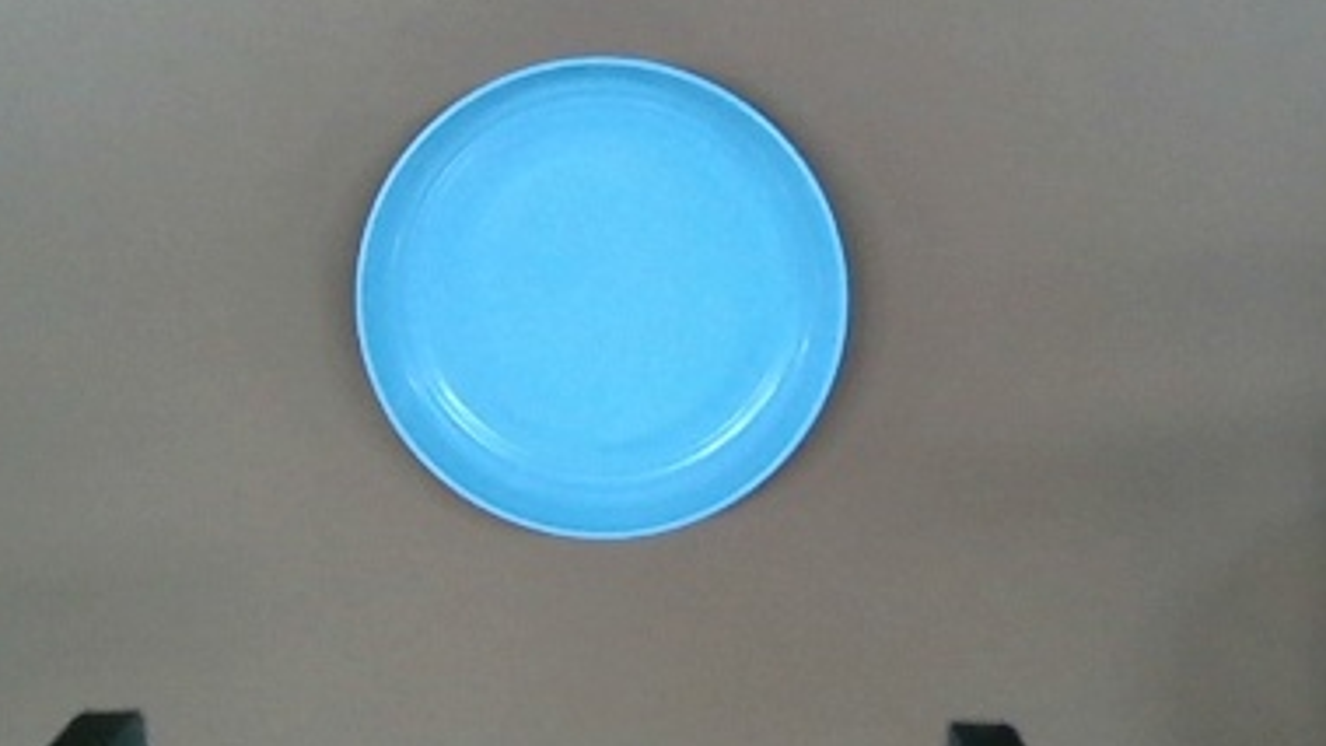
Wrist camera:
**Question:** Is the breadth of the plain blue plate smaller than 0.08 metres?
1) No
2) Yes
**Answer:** 1

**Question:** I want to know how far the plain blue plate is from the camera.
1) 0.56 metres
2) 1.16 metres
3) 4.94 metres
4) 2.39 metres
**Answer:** 1

